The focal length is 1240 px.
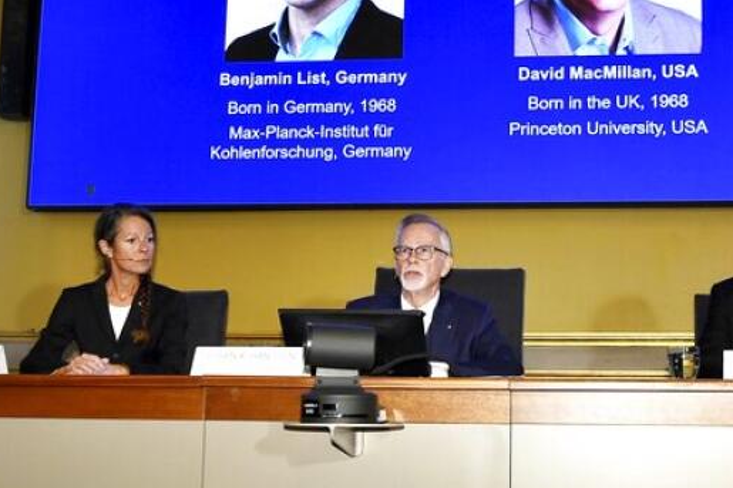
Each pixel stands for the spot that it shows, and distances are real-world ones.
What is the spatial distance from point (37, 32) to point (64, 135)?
0.48m

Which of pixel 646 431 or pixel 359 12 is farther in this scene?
pixel 359 12

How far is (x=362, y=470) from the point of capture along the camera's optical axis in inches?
114

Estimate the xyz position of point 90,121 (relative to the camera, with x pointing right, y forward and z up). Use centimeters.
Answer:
(-112, 515, 50)

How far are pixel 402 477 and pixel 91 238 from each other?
8.99ft

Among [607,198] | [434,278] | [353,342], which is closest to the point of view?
[353,342]

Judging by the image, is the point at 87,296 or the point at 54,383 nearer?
the point at 54,383

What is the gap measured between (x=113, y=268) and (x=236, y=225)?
3.72 ft

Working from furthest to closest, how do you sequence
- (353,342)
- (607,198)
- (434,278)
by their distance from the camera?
(607,198) > (434,278) > (353,342)

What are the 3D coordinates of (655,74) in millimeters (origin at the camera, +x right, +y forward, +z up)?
(1111, 4683, 651)

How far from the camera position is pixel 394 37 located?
194 inches

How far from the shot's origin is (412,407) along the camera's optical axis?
291cm

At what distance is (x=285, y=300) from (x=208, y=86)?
92cm

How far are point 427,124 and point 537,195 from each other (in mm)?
520

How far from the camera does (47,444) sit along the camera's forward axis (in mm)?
3064

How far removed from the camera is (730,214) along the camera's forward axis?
4.71 meters

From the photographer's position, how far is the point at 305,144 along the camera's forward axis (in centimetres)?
495

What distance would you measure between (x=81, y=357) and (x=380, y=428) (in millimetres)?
1039

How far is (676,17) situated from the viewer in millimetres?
4699

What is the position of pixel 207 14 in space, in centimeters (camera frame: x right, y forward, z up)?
(-64, 507, 93)

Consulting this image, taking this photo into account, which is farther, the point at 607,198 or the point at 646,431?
the point at 607,198

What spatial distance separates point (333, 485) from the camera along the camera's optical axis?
9.54 ft

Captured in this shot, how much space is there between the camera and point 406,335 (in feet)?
9.72
